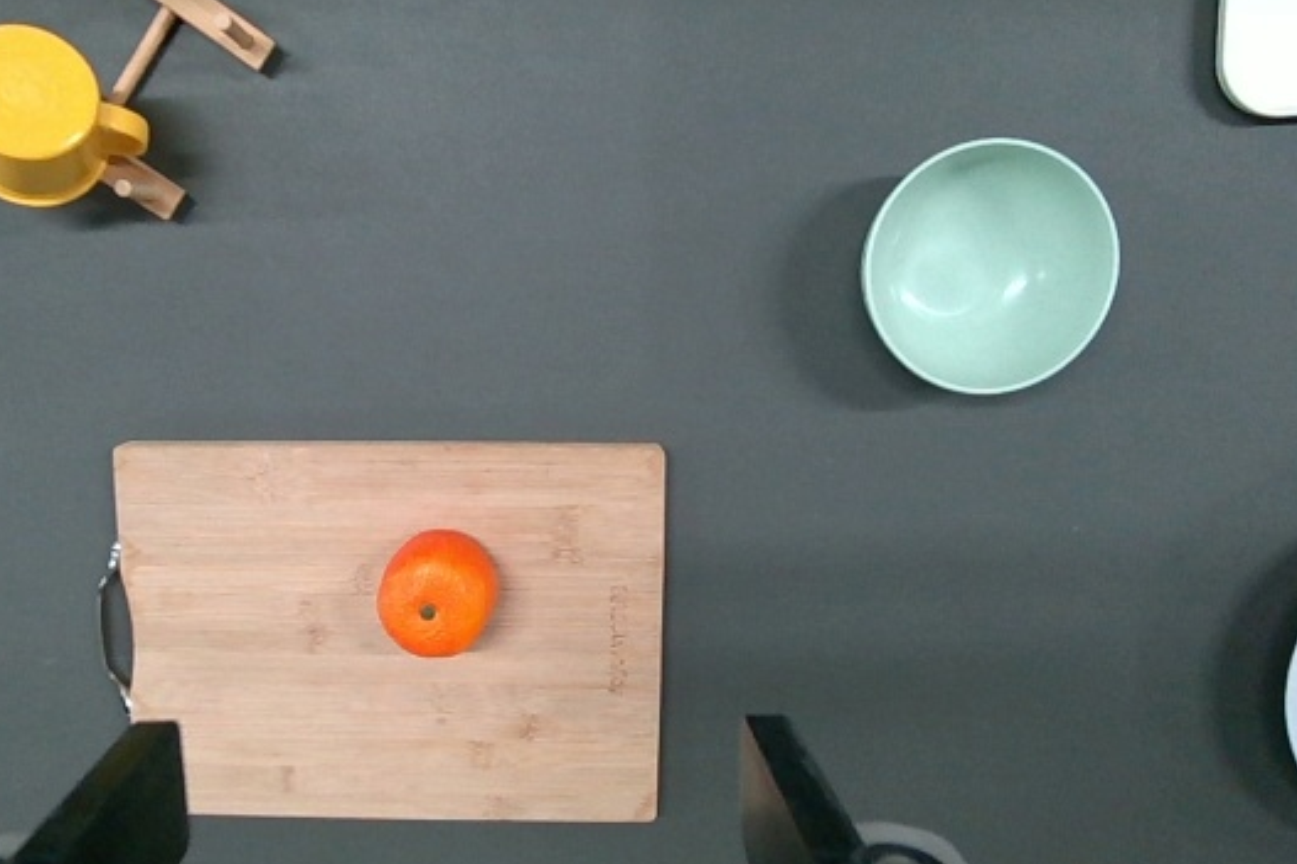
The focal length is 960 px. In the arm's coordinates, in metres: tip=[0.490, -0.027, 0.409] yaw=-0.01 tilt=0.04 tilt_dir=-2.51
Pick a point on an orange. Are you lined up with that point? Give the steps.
Orange: at (439, 579)
Spot straight below the gripper: (534, 446)
Gap right in the image ≈ -0.051 m
Gap up in the image ≈ -0.064 m
Image right, in the arm's axes = (cos(yaw), sin(yaw)) = (cos(-0.01), sin(-0.01)) = (1.000, -0.010)
Image up, in the arm's axes = (-sin(yaw), cos(yaw)) = (0.010, 1.000)
Move = gap right * image right + gap up * image up = -0.051 * (1.000, -0.010) + (-0.064) * (0.010, 1.000) = (-0.052, -0.063) m
Goal = tip + move = (0.490, -0.027) + (-0.052, -0.063) = (0.438, -0.090) m
Distance to move = sqrt((-0.052)^2 + (-0.063)^2) = 0.082 m
Lined up (within 0.02 m)? 0.082 >= 0.02, so no
